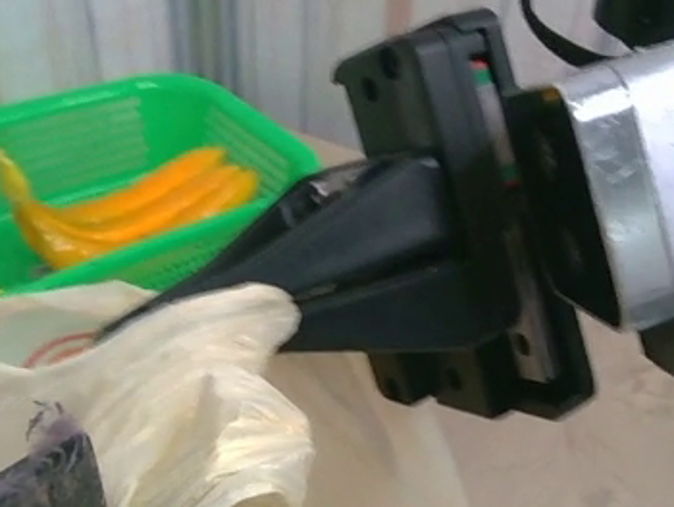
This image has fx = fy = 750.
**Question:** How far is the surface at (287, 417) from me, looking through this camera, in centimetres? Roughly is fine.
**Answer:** Roughly 12 centimetres from the viewpoint.

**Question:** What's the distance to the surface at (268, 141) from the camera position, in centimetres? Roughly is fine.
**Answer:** 67 centimetres.

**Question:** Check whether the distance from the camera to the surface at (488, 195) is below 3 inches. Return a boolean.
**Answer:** False

